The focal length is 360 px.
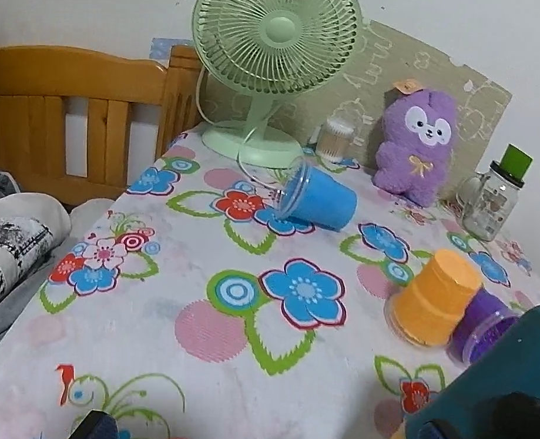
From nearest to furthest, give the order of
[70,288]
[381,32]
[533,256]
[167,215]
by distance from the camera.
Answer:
[70,288] < [167,215] < [381,32] < [533,256]

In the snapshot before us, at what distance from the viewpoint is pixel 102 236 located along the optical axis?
324mm

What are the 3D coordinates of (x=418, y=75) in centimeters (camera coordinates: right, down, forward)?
(27.4, -29.0, 61.4)

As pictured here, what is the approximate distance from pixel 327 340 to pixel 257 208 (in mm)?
203

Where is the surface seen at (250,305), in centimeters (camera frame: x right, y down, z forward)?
(-1.7, 7.2, 29.7)

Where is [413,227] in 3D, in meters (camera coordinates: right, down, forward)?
(0.220, 0.005, 0.531)

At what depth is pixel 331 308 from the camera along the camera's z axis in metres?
0.32

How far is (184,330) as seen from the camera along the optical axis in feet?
0.84

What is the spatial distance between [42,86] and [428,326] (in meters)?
0.81

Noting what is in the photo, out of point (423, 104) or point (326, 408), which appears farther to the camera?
point (423, 104)

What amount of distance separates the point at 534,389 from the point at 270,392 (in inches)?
6.88

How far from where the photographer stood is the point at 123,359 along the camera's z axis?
219mm

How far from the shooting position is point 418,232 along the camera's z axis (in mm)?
523

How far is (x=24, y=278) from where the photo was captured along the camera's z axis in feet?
1.36

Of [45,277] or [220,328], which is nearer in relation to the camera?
[220,328]

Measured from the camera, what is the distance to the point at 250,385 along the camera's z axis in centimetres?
23.0

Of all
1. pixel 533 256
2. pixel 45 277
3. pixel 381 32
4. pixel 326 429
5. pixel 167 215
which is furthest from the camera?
pixel 533 256

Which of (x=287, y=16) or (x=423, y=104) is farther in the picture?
(x=423, y=104)

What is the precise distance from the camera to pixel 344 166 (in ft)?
2.21

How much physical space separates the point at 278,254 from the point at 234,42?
282 mm

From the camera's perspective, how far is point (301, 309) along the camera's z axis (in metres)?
0.31

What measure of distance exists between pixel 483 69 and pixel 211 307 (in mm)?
670

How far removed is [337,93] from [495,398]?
0.62 metres
